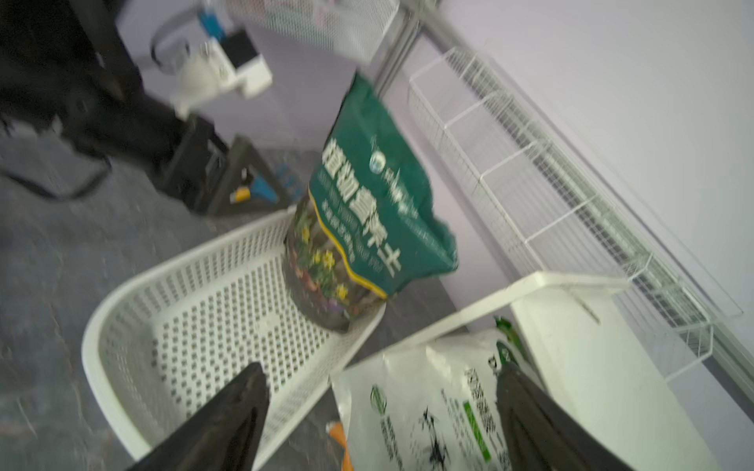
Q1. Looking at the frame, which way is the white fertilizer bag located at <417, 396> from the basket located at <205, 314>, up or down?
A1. Down.

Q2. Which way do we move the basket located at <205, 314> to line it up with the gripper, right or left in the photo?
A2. Right.

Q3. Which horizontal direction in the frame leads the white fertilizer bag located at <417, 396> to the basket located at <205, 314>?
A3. Left.

